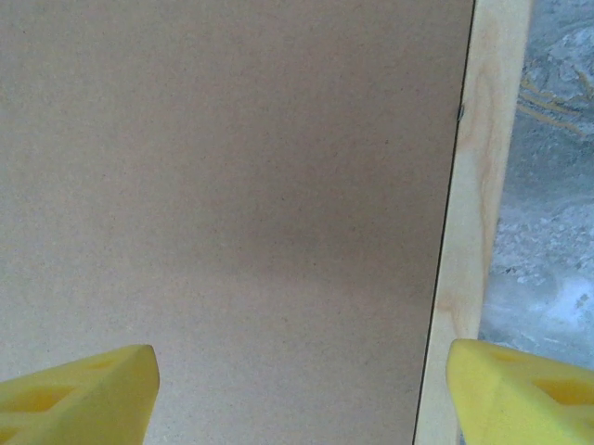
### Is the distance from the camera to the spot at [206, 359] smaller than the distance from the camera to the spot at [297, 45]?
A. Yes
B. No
B

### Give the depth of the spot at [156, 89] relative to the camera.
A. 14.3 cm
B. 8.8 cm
A

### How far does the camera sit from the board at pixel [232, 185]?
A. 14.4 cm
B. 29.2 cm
A

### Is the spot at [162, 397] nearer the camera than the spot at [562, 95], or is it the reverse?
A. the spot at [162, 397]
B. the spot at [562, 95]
B

